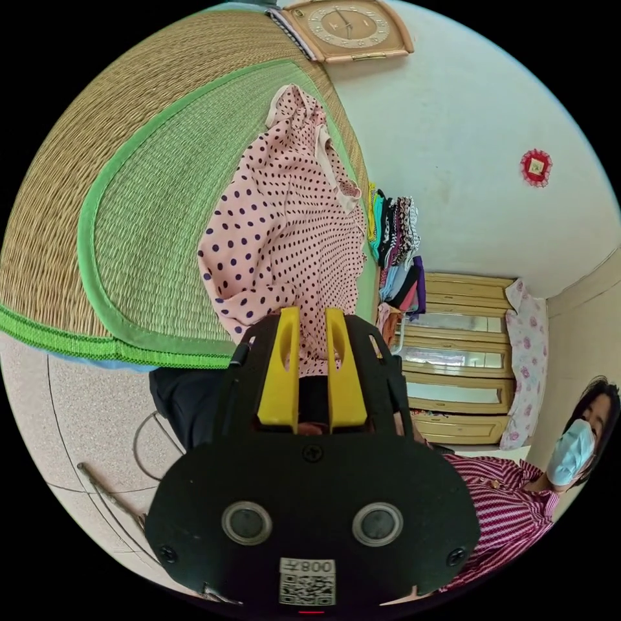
I need the actual distance from pixel [358, 266] to pixel [459, 386], not the on-screen one. Answer in a sentence.
Answer: From pixel [358, 266] to pixel [459, 386] it is 204.8cm.
Which one is more in the foreground, pixel [400, 265] or pixel [321, 277]? Answer in a sentence.
Answer: Of the two, pixel [400, 265] and pixel [321, 277], the one nearest the camera is pixel [321, 277].
How far away from the viewer does pixel [191, 202] sit? Answer in a sentence.
Answer: From the lens, pixel [191, 202] is about 13.9cm away.
is pixel [451, 354] more distant from the lens than pixel [358, 266]
Answer: yes
